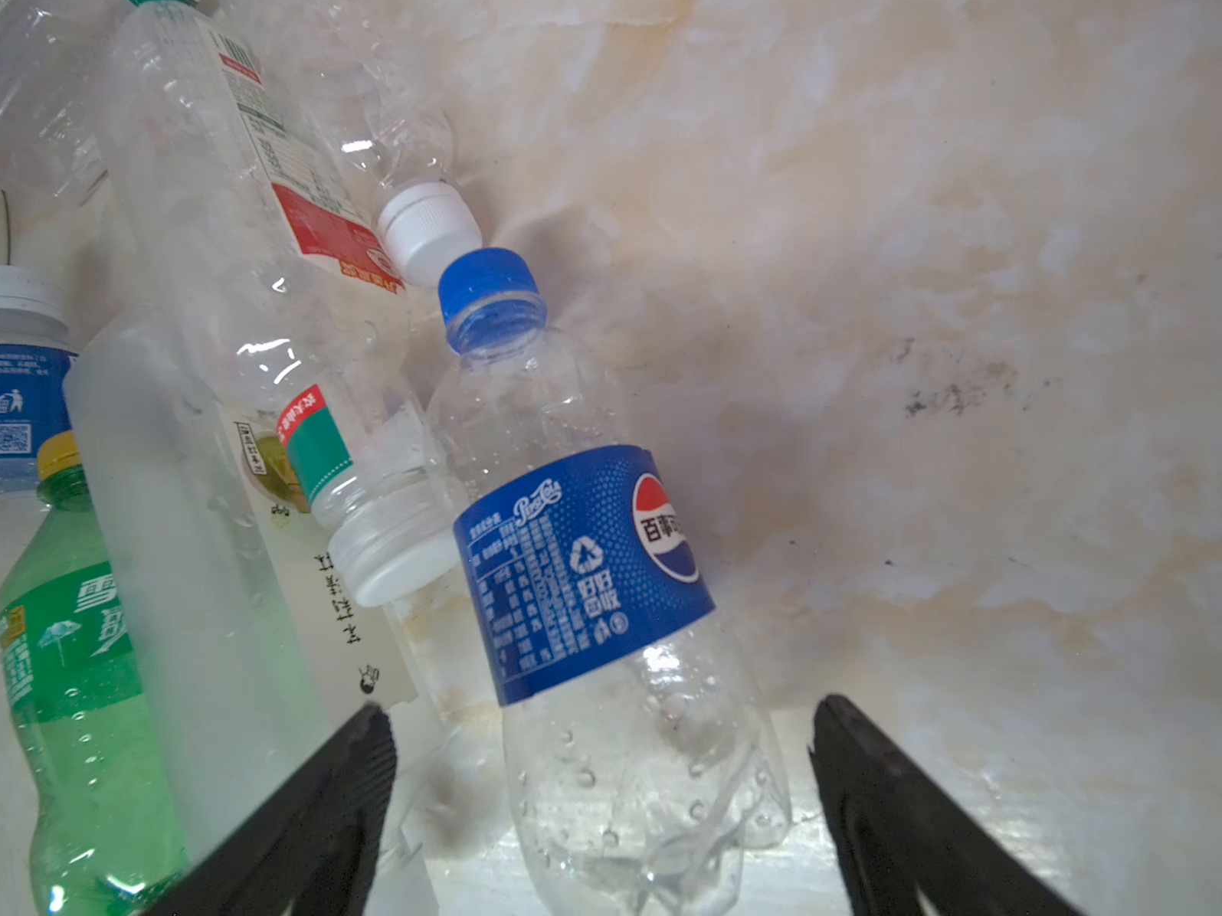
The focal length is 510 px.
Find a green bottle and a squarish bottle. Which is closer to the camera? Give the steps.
Green bottle: pixel (109, 856), depth ≈ 15.1 cm
Squarish bottle: pixel (640, 738), depth ≈ 10.1 cm
Depths: 10.1 < 15.1
Closer to the camera: squarish bottle
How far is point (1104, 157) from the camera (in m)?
0.134
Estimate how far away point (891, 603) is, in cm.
13.9
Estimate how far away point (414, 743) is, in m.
0.163
